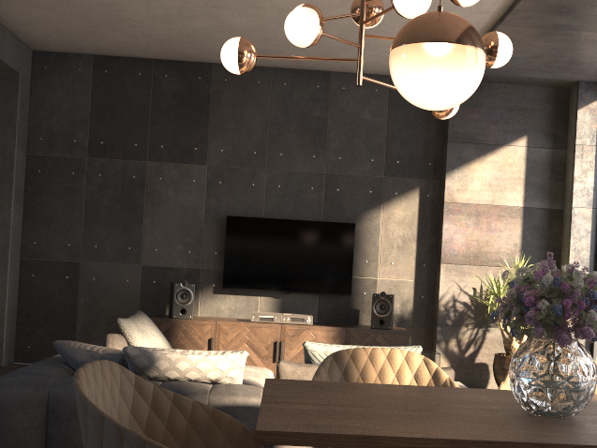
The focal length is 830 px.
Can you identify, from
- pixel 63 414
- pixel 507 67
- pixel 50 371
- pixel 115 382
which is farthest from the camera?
pixel 507 67

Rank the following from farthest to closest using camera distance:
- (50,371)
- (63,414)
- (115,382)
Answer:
(50,371) → (63,414) → (115,382)

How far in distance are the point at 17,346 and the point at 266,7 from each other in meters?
4.16

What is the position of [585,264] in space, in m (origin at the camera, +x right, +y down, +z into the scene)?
(2.72, 0.39, 7.72)

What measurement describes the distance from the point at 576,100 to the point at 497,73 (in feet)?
2.72

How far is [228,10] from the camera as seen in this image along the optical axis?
656cm

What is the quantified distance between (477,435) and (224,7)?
17.4 ft

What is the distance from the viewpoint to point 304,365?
11.8 ft

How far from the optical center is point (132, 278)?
8182 mm

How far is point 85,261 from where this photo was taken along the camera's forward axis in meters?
8.19

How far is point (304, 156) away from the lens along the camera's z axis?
8.27 meters

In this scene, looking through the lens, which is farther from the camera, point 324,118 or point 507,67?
point 324,118

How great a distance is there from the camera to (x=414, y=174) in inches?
326

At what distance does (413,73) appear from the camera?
1.98 meters

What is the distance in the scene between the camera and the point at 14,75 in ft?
26.2

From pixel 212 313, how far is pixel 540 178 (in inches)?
138

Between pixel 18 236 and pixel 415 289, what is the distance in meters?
3.90

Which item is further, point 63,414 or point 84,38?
point 84,38

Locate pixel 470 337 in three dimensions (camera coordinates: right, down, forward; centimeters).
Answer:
(169, 112, 801)

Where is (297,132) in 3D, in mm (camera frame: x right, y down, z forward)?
(-6, -904, 8279)

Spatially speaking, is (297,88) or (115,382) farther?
(297,88)

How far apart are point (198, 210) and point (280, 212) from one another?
31.9 inches

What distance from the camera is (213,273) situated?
8201 mm
